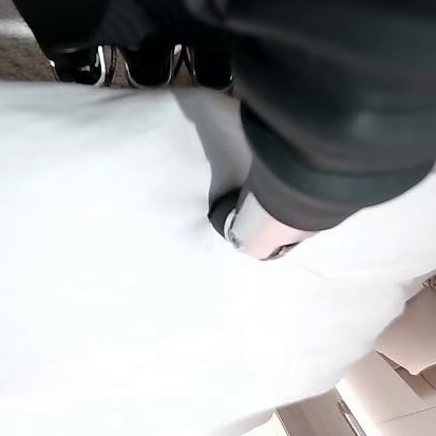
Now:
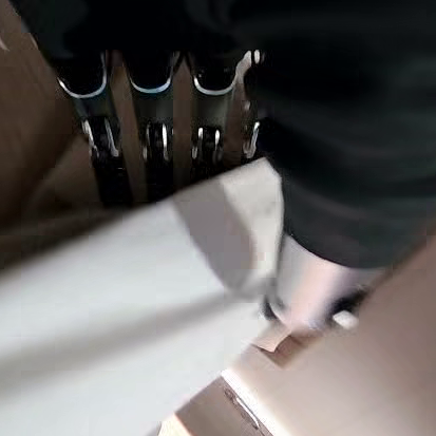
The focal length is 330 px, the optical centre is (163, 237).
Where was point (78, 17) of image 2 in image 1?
on the gripper
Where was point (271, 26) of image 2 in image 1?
on the gripper
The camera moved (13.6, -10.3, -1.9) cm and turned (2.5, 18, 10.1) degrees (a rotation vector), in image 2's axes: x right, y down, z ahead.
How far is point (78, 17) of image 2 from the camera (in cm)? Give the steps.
Match in image 1: it moves with the camera, so can't triangulate
Depth by eye ≈ 8.4 cm
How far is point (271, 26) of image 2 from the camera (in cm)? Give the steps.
Match in image 1: it moves with the camera, so can't triangulate
Depth by eye ≈ 6.4 cm
